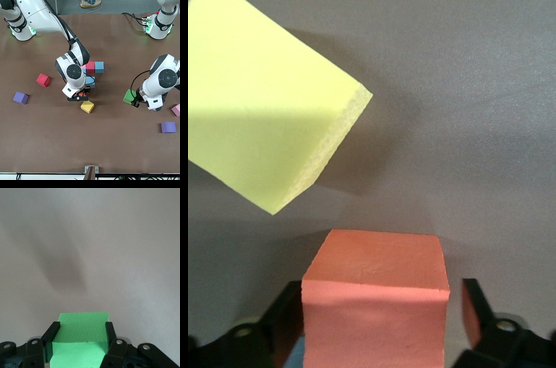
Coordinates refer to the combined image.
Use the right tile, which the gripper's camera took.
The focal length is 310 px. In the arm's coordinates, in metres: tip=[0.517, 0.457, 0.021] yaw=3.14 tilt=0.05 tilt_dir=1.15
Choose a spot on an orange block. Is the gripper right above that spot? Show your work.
Orange block: pixel (373, 302)
Going straight down, the gripper lands at: (383, 289)
Error right in the picture ≈ -0.001 m
Error up in the picture ≈ 0.016 m (measured parallel to the ground, though from here the point appears below the landing spot)
Picture right, in the arm's axes = (cos(yaw), sin(yaw)) = (cos(3.14), sin(3.14)) = (-1.000, 0.002)
Picture up, in the arm's axes = (-sin(yaw), cos(yaw)) = (-0.002, -1.000)
Move = error right × picture right + error up × picture up = -0.001 × (-1.000, 0.002) + 0.016 × (-0.002, -1.000) = (0.001, -0.016) m
Target = tip + move = (0.517, 0.457) + (0.001, -0.016) = (0.518, 0.441) m
Length of the move = √(0.001² + (-0.016)²) = 0.016 m
Lined up (within 0.02 m)? 0.016 < 0.02, so yes
